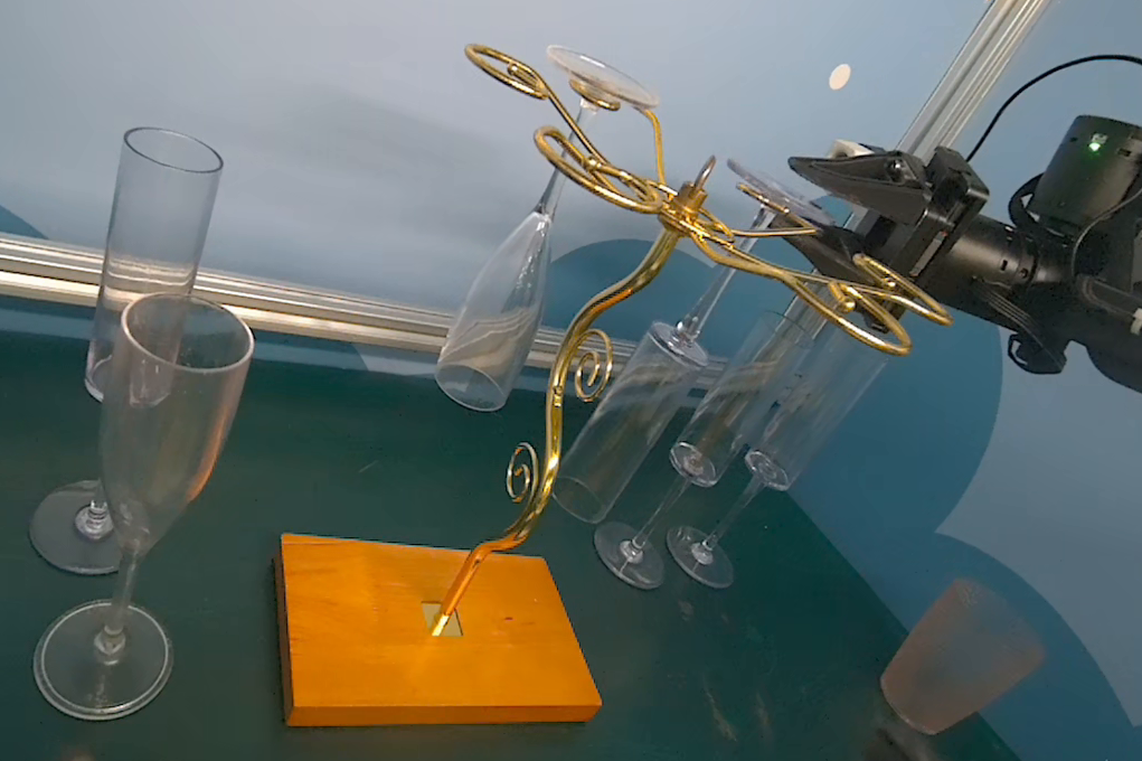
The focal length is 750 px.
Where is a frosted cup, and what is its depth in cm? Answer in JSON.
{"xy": [956, 656], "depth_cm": 60.8}
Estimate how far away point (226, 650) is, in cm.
42.7
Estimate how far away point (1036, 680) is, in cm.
70.4
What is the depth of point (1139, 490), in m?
0.657
